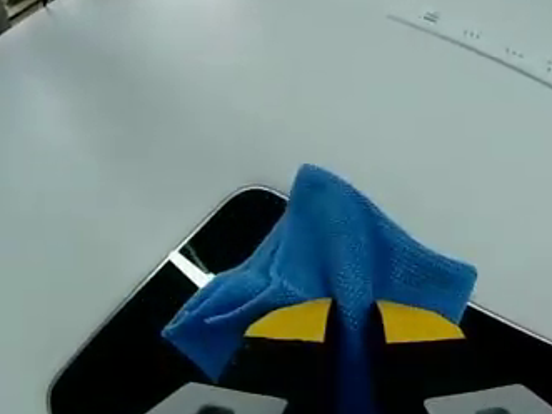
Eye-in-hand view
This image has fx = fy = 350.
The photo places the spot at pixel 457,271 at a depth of 11.6 cm.
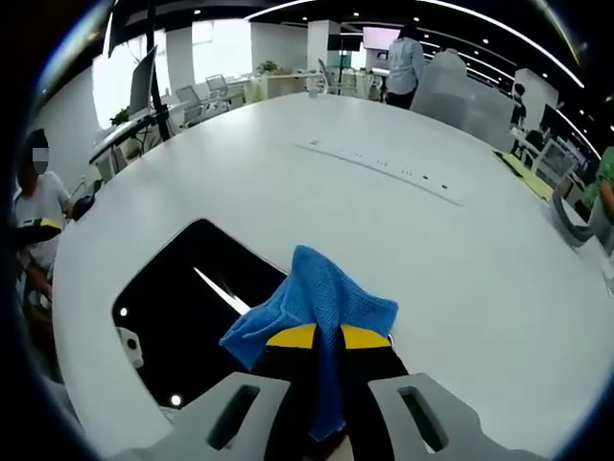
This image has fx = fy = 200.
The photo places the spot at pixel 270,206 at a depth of 22.2 cm.
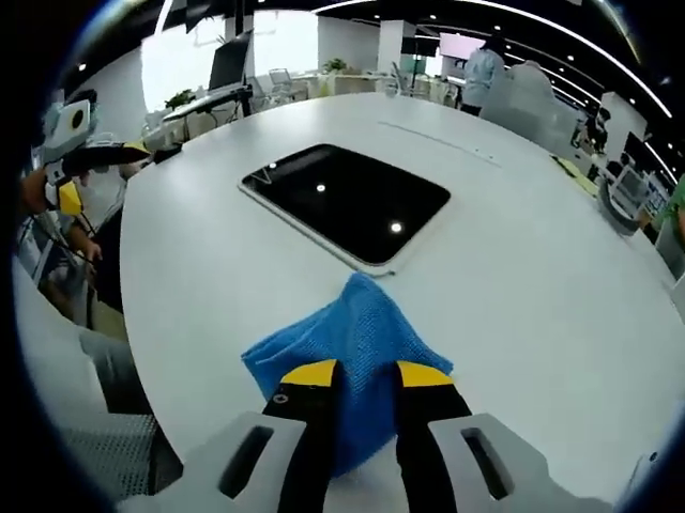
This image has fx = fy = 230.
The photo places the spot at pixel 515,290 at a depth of 16.4 cm.
